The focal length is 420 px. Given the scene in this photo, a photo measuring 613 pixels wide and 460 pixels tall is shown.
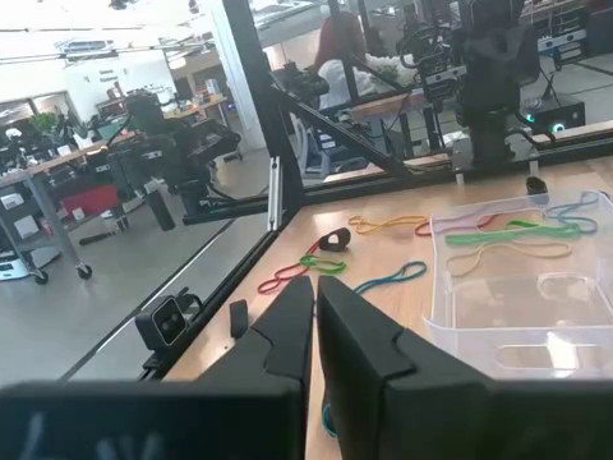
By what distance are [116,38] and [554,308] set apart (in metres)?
5.008

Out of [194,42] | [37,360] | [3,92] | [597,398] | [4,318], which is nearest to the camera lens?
[597,398]

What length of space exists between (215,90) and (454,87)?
4.486 meters

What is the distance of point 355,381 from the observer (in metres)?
0.071

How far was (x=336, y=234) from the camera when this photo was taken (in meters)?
0.590

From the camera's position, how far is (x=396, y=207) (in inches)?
27.07

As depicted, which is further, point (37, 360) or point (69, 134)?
point (69, 134)

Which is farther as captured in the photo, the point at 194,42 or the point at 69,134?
the point at 194,42

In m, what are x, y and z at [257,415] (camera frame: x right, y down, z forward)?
(-0.004, 0.015, 0.034)

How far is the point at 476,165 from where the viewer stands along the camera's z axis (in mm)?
691

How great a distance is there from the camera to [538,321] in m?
0.357

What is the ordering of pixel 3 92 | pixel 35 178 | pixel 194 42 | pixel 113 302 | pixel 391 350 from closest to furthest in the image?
pixel 391 350
pixel 113 302
pixel 35 178
pixel 3 92
pixel 194 42

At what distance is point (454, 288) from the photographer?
43.5 centimetres

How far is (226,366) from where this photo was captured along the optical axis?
0.059 metres

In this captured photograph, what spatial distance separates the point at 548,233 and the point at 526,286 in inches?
4.31

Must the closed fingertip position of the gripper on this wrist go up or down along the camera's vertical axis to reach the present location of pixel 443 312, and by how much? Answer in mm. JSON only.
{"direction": "down", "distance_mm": 59}

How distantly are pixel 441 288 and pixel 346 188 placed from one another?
39.6 centimetres

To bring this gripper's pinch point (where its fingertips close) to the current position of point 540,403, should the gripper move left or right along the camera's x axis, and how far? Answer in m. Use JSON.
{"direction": "right", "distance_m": 0.017}

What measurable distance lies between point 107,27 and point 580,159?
190.79 inches

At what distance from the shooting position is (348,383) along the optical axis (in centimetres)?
7.4

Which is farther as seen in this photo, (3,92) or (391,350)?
(3,92)

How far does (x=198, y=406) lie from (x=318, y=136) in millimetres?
830

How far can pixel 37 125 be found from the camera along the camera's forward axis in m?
2.980

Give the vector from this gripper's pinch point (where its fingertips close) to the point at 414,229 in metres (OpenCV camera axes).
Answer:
(0.147, -0.019, 0.481)

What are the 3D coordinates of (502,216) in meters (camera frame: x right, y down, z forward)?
(0.253, -0.018, 0.556)

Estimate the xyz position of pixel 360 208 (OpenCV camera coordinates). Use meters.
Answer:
(0.092, -0.037, 0.727)

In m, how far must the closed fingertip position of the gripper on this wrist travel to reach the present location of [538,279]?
0.373
